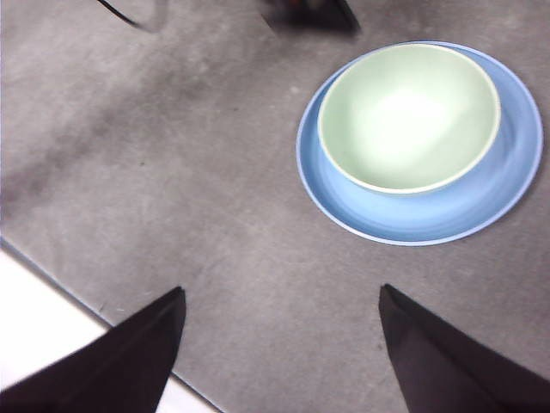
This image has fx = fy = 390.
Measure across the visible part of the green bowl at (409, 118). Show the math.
Actual span ≈ 13.9 cm
Opposite edges: (319, 118), (499, 118)
Span in pixels = 499 - 319 = 180 px
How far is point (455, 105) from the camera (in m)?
0.342
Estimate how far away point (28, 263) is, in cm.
43.3
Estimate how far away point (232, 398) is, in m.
0.322
